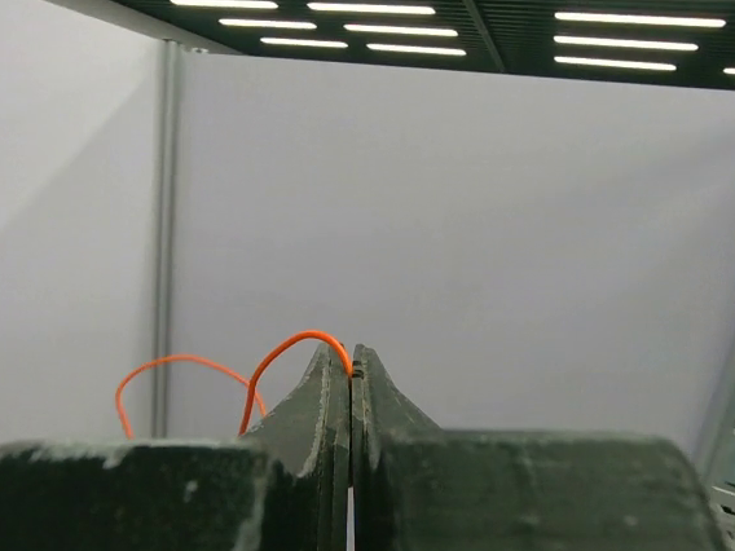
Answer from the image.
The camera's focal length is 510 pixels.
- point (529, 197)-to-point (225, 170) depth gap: 7 inches
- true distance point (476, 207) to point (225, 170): 18 inches
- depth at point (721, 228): 28 inches
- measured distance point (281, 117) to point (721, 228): 27 inches
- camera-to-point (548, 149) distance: 30 inches
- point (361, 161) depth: 34 inches
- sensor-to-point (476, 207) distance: 32 inches
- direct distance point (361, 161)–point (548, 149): 12 inches
